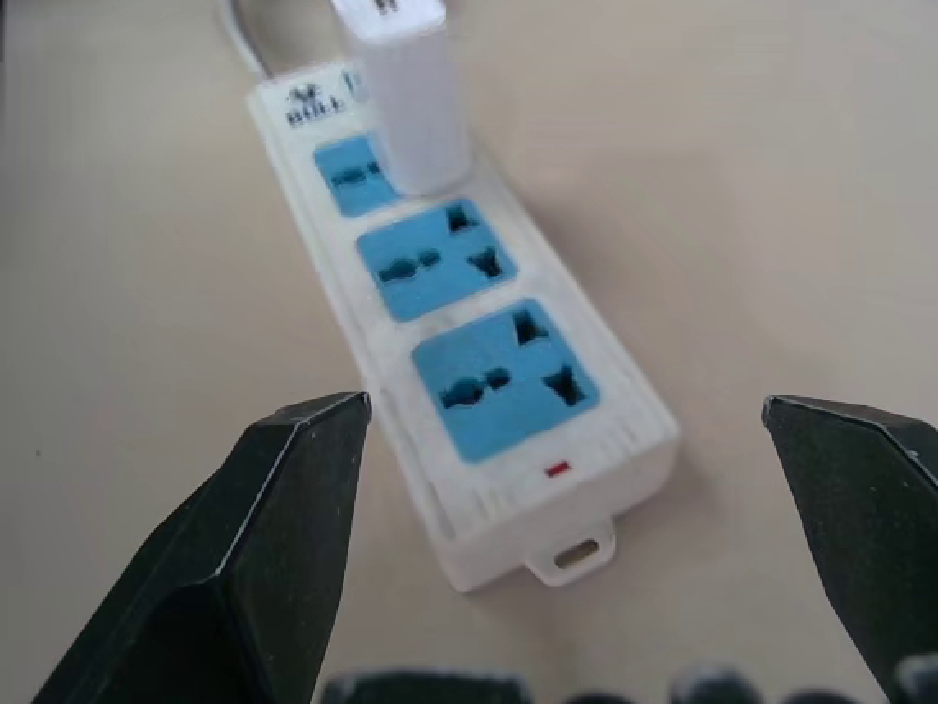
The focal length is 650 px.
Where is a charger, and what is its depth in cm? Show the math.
Position in the image: (399, 77)
Edges: (367, 86), (451, 58)
Size in pixels = √((451 - 367)² + (86 - 58)²) = 89 px
Actual size ≈ 2.3 cm
Distance = focal length × actual size / size in pixels = 650 × 2.3 / 89 = 16.8 cm
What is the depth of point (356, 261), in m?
0.179
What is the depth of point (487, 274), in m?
0.180
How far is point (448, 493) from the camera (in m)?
0.139
